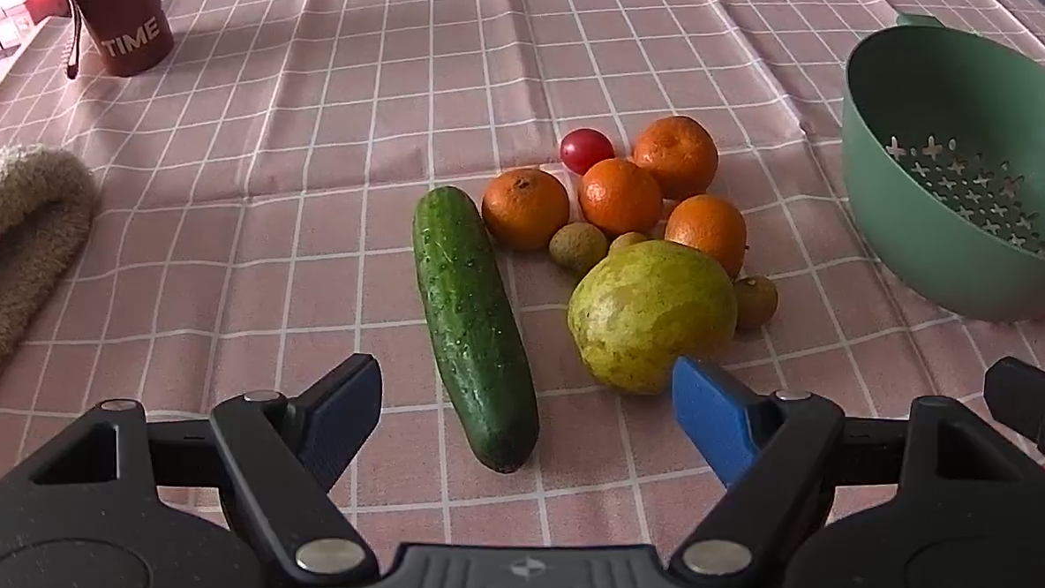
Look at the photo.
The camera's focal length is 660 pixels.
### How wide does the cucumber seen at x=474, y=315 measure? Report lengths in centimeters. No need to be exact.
4 cm

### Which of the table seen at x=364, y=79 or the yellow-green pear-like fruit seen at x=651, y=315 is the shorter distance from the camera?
the yellow-green pear-like fruit

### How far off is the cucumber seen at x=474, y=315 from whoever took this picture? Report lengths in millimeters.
267 mm

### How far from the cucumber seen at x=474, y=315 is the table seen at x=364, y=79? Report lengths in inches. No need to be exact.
10 in

